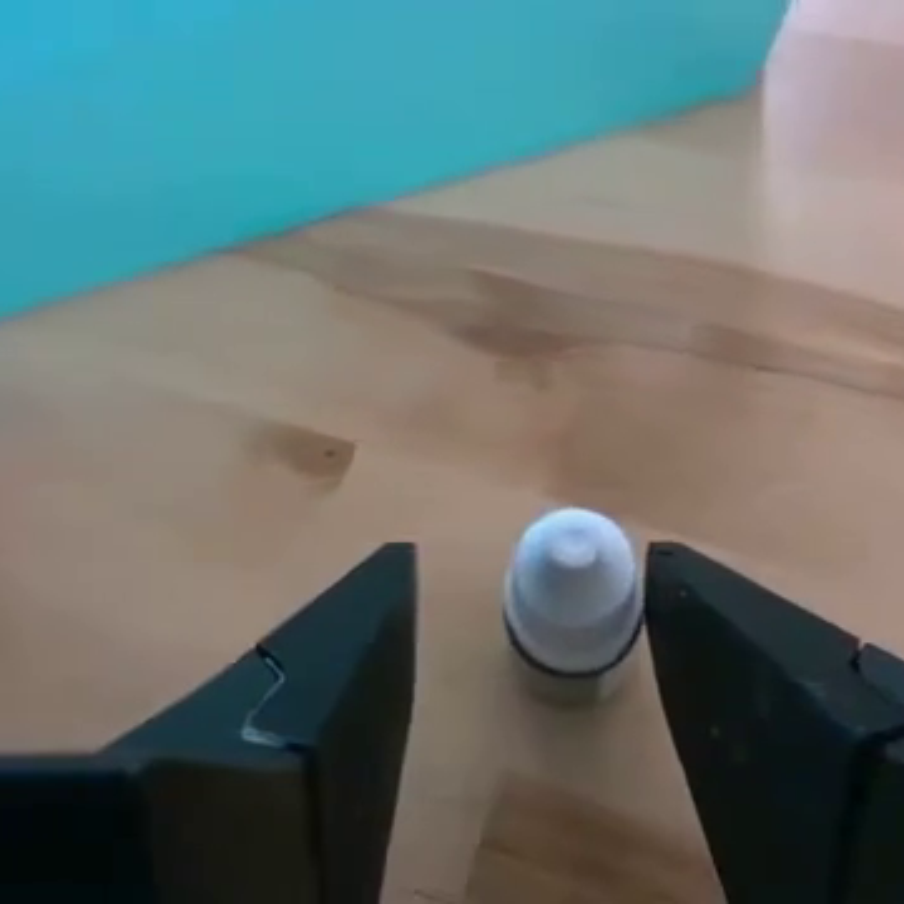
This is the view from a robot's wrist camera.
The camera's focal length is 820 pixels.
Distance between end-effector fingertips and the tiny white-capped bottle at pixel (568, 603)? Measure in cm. 0.4 cm
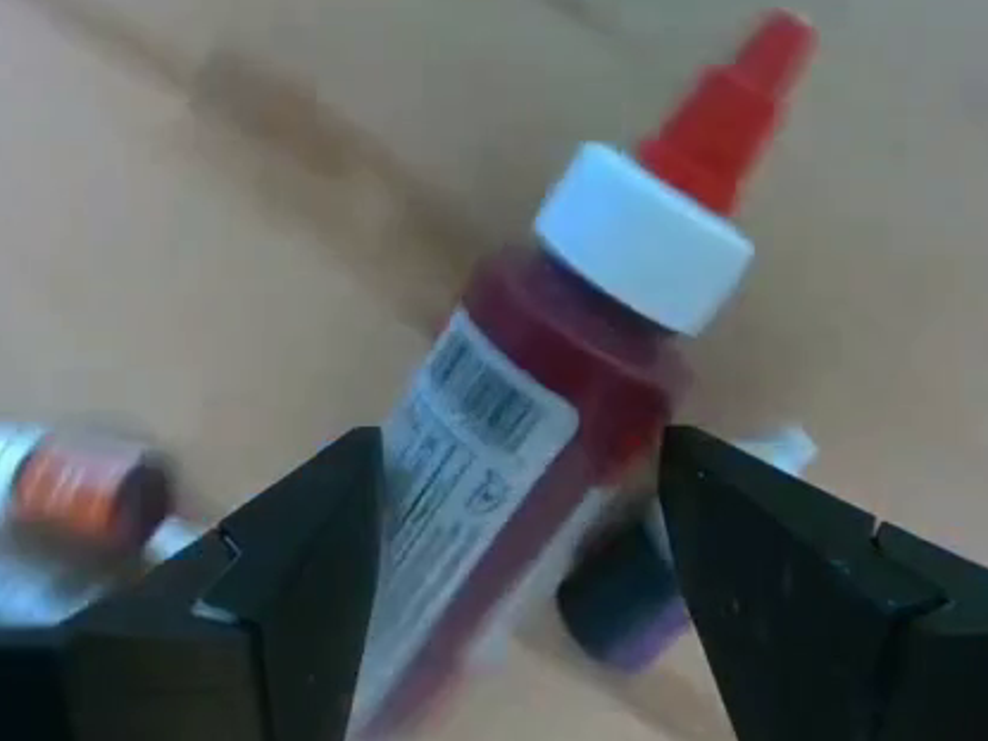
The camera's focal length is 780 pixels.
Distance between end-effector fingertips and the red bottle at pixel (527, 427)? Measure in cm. 2.5 cm
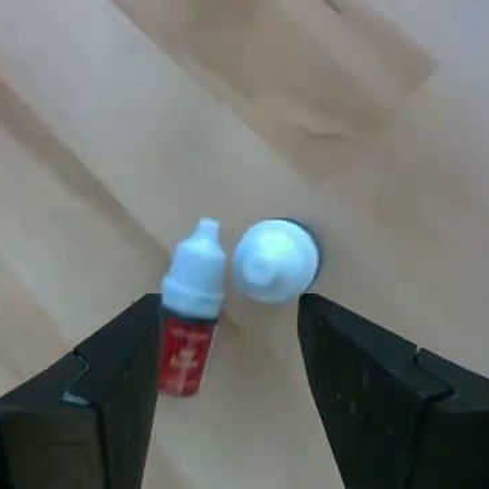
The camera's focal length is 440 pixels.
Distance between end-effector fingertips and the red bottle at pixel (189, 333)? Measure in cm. 1.6 cm
